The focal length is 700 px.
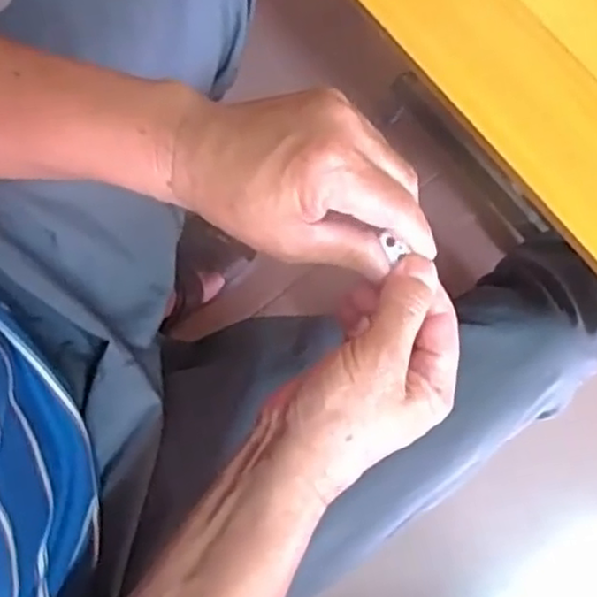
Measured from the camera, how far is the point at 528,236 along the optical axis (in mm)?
774

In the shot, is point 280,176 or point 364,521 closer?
point 280,176

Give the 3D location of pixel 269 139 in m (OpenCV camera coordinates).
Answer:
(-0.013, -0.072, 0.312)

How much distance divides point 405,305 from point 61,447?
20.5 centimetres

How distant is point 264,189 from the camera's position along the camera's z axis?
0.32 m

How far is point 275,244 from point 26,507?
191mm

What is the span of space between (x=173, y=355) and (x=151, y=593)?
0.24m

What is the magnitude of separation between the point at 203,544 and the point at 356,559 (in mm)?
140

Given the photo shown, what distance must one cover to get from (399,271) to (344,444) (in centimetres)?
8.7

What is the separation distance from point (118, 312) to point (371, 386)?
25.1 centimetres

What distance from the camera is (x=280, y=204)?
0.32 meters

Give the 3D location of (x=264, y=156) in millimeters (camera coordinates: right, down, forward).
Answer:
(-15, -64, 311)

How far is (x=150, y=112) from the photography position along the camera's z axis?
0.34 meters

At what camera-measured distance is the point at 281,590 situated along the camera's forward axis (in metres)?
0.32

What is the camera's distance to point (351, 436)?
317 millimetres

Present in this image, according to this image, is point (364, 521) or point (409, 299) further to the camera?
point (364, 521)

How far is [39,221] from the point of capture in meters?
0.48

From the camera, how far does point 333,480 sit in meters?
0.32

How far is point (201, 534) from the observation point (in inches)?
13.18

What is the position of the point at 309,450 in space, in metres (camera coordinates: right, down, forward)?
(0.006, 0.067, 0.317)
